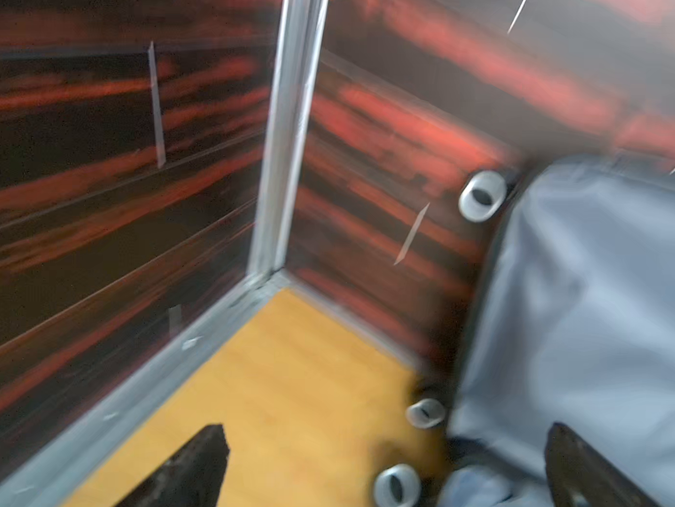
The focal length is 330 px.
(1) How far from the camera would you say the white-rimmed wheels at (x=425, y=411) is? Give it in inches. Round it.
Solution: About 21 inches
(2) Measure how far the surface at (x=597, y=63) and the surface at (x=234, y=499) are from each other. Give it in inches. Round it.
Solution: About 23 inches
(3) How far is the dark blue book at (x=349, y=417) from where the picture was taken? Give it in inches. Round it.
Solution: I can't see the dark blue book here.
